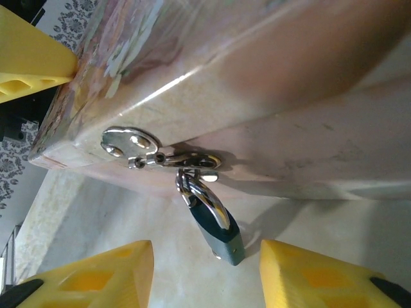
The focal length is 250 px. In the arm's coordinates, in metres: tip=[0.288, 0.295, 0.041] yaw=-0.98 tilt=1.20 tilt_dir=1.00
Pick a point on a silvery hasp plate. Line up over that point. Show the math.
Silvery hasp plate: at (130, 143)
Spot straight below the gripper: (229, 256)
Offset right in the picture ≈ 0.016 m (measured parallel to the ground, though from here the point appears left of the landing spot)
Offset up in the picture ≈ 0.019 m
Picture right, in the arm's axes = (cos(yaw), sin(yaw)) = (cos(-0.98), sin(-0.98)) = (0.557, -0.830)
Picture up, in the arm's axes = (-sin(yaw), cos(yaw)) = (0.830, 0.557)
Move = offset right × picture right + offset up × picture up = 0.016 × (0.557, -0.830) + 0.019 × (0.830, 0.557) = (0.025, -0.003) m
New position = tip + move = (0.288, 0.295) + (0.025, -0.003) = (0.313, 0.292) m
Length of the move = √(0.025² + (-0.003)²) = 0.025 m
Lined up before moving (within 0.02 m)? 0.025 ≥ 0.02, so no
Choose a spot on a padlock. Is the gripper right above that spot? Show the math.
Padlock: at (212, 218)
Spot straight below the gripper: (229, 256)
Offset right in the picture ≈ 0.007 m (measured parallel to the ground, though from here the point appears left of the landing spot)
Offset up in the picture ≈ 0.010 m
Picture right, in the arm's axes = (cos(yaw), sin(yaw)) = (cos(-0.98), sin(-0.98)) = (0.557, -0.830)
Picture up, in the arm's axes = (-sin(yaw), cos(yaw)) = (0.830, 0.557)
Move = offset right × picture right + offset up × picture up = 0.007 × (0.557, -0.830) + 0.010 × (0.830, 0.557) = (0.012, 0.000) m
New position = tip + move = (0.288, 0.295) + (0.012, 0.000) = (0.300, 0.295) m
Length of the move = √(0.012² + 0.000²) = 0.012 m
Lined up (within 0.02 m)? 0.012 < 0.02, so yes
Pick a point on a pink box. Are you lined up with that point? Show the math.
Pink box: at (244, 51)
Spot straight below the gripper: (229, 256)
Offset right in the picture ≈ 0.059 m
Offset up in the picture ≈ 0.010 m
Picture right, in the arm's axes = (cos(yaw), sin(yaw)) = (cos(-0.98), sin(-0.98)) = (0.557, -0.830)
Picture up, in the arm's axes = (-sin(yaw), cos(yaw)) = (0.830, 0.557)
Move = offset right × picture right + offset up × picture up = 0.059 × (0.557, -0.830) + 0.010 × (0.830, 0.557) = (0.041, -0.043) m
New position = tip + move = (0.288, 0.295) + (0.041, -0.043) = (0.329, 0.252) m
Length of the move = √(0.041² + (-0.043)²) = 0.059 m
Lined up (within 0.02 m)? 0.059 ≥ 0.02, so no
